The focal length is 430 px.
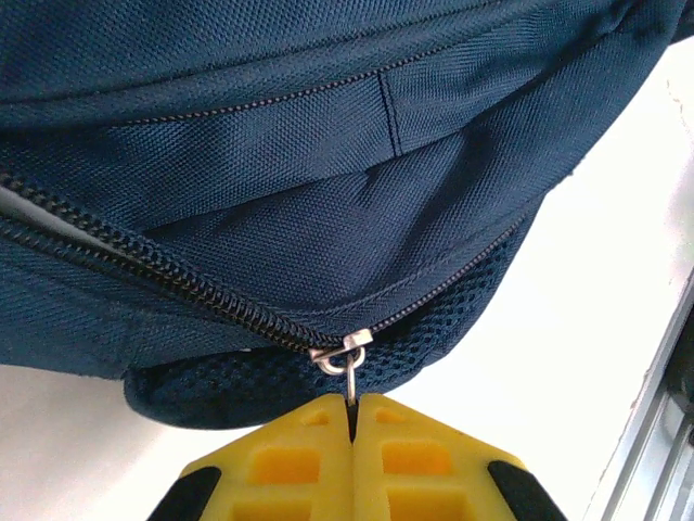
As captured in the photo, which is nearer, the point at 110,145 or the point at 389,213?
the point at 110,145

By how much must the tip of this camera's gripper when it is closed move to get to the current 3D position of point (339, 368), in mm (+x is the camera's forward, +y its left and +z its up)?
(4, 3, 10)

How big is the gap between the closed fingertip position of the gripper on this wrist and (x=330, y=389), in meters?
0.013

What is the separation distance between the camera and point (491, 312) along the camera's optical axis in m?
0.196

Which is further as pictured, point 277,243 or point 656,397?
point 656,397

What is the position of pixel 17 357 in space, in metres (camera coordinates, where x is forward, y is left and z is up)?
(0.089, 0.069, -0.021)

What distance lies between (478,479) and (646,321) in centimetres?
24.4

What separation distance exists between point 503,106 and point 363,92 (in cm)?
4.0

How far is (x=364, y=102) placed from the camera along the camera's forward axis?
9.5 centimetres

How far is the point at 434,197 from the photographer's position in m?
0.105

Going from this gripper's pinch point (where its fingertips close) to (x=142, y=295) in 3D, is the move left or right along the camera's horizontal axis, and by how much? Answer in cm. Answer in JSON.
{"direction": "left", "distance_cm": 4.2}

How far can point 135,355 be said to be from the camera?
3.62 inches

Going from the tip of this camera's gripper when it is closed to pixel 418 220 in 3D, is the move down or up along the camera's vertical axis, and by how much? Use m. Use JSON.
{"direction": "up", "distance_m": 0.044}

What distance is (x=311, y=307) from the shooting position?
0.092 m

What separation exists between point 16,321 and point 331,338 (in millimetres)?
61

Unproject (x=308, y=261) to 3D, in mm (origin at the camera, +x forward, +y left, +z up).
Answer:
(94, 9, 0)

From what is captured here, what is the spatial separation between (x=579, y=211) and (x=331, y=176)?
0.183 m

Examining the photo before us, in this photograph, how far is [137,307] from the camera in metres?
0.085

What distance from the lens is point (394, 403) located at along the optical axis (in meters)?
0.086

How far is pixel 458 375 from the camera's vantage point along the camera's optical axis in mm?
184

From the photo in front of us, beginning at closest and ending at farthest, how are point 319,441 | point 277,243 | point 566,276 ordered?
point 319,441 < point 277,243 < point 566,276

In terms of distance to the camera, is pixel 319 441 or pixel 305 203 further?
pixel 305 203

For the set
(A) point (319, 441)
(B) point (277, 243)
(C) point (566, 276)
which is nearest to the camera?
(A) point (319, 441)

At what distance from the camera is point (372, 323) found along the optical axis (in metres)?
0.098

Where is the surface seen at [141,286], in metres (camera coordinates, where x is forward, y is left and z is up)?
(0.081, 0.039, -0.005)

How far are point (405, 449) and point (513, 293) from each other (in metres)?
0.149

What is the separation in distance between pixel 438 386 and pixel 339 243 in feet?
0.355
